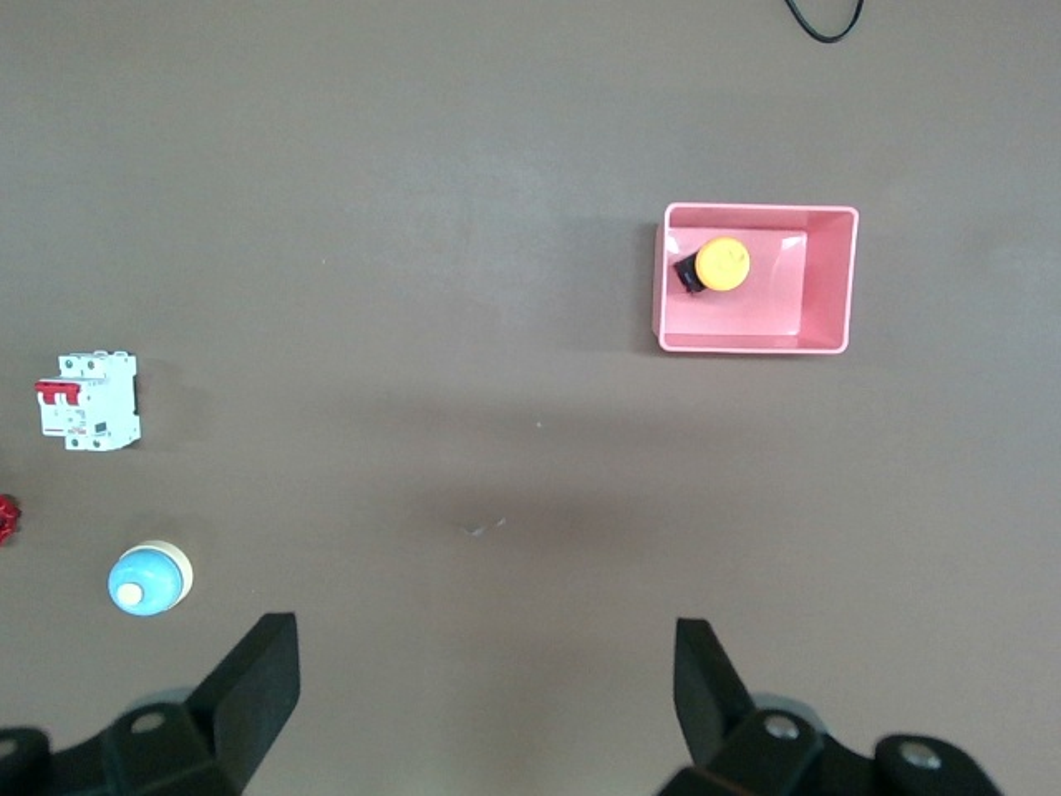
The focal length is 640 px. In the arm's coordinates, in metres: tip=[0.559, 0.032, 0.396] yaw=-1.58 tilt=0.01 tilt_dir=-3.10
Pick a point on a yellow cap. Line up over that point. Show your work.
Yellow cap: pixel (723, 261)
Where the gripper would land: (517, 412)
Error right in the picture: about 0.152 m
Error up in the picture: about 0.120 m
Picture right, in the arm's axes = (cos(yaw), sin(yaw)) = (cos(-1.58), sin(-1.58)) = (-0.009, -1.000)
Picture up, in the arm's axes = (-sin(yaw), cos(yaw)) = (1.000, -0.009)
Move = error right * picture right + error up * picture up = 0.152 * (-0.009, -1.000) + 0.120 * (1.000, -0.009) = (0.119, -0.153) m
Goal = tip + move = (0.559, 0.032) + (0.119, -0.153) = (0.678, -0.121) m
Distance to move = sqrt(0.119^2 + (-0.153)^2) = 0.194 m
Lined up before moving (within 0.02 m)? 0.194 >= 0.02, so no
